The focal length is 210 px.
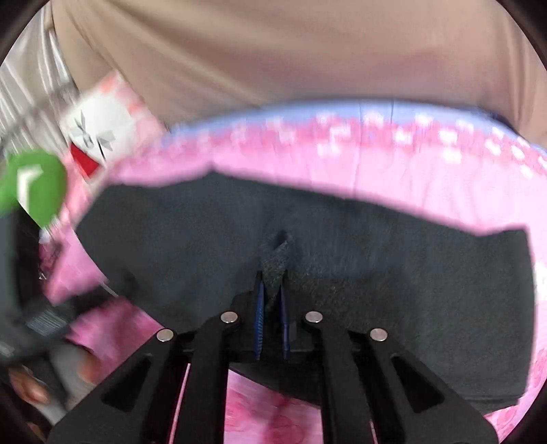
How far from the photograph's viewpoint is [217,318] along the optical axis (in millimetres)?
78

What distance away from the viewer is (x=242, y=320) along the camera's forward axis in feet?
0.263

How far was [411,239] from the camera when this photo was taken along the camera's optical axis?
0.463 feet

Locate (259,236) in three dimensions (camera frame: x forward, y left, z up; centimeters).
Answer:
(18.6, 1.0, -1.2)

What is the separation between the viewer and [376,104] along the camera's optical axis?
33.8 centimetres

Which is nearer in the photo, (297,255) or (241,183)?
(297,255)

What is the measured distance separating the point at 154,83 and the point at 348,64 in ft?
1.731

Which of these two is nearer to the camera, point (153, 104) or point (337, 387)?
point (337, 387)

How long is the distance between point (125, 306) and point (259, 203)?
0.192 metres

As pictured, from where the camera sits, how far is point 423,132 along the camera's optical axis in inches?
9.98

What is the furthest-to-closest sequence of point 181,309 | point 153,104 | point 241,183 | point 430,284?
point 153,104 > point 241,183 > point 181,309 > point 430,284

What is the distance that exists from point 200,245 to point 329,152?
20.6cm

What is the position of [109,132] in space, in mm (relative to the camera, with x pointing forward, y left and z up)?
(474, 519, 291)

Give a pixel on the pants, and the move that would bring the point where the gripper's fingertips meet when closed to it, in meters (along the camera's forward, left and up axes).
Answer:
(392, 273), offset (0.001, -0.087, 0.000)

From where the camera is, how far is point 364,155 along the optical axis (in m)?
0.250

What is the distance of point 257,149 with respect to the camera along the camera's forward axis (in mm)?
330

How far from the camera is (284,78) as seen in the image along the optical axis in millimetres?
357

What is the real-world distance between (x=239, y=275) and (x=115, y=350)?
16.6 cm
